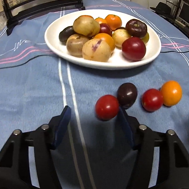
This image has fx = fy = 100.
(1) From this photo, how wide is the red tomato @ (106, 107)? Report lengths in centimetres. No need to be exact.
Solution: Around 3 cm.
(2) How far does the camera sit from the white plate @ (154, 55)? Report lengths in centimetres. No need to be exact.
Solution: Around 14 cm.
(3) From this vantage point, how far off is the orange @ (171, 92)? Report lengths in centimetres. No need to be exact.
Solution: Around 11 cm.
